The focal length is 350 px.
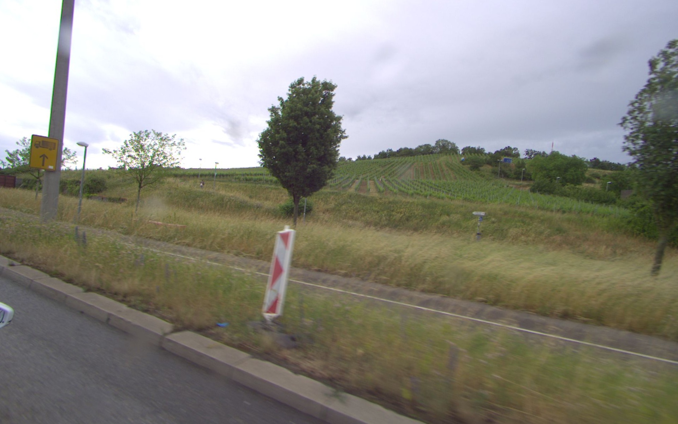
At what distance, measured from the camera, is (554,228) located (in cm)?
3065

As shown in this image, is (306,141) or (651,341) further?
(306,141)

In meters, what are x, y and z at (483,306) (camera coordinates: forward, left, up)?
(8.28, -3.40, -1.94)

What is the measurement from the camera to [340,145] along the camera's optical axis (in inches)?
631

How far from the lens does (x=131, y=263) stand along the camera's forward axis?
5.90 m

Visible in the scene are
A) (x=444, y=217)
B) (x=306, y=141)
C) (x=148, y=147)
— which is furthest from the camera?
(x=444, y=217)

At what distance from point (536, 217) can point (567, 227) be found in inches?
116

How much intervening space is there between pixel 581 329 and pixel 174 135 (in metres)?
22.6

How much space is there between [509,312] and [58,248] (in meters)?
9.72

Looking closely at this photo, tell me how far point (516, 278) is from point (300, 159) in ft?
30.4

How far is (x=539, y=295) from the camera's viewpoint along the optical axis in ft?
27.3

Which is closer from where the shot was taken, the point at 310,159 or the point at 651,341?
the point at 651,341

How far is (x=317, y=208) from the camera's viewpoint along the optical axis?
4025cm

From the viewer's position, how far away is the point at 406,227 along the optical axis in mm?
33232

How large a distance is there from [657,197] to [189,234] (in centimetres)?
1587

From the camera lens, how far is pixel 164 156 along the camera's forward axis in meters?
21.9

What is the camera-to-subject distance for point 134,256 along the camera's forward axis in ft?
20.9

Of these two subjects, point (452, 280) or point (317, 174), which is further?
point (317, 174)

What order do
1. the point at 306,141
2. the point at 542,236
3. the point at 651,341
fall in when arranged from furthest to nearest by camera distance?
the point at 542,236 → the point at 306,141 → the point at 651,341

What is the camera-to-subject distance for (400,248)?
1136 centimetres

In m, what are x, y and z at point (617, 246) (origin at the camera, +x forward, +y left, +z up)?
(27.87, -22.13, -1.95)

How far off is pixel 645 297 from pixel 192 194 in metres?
40.5

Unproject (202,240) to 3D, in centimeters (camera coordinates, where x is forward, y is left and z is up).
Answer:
(1361, 541, -70)
